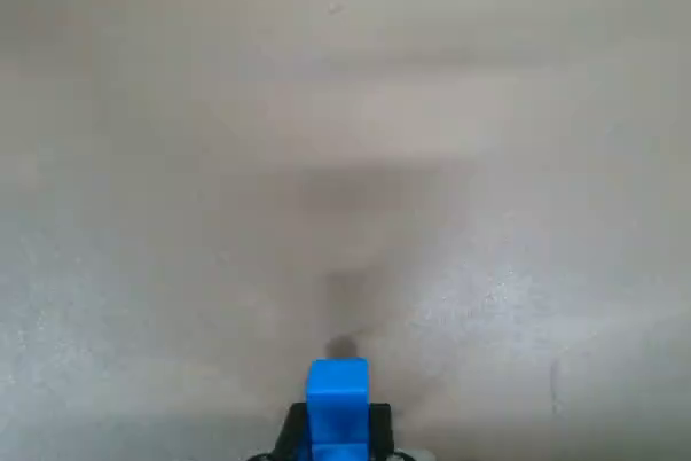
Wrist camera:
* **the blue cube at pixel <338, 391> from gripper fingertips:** 2.9 cm.
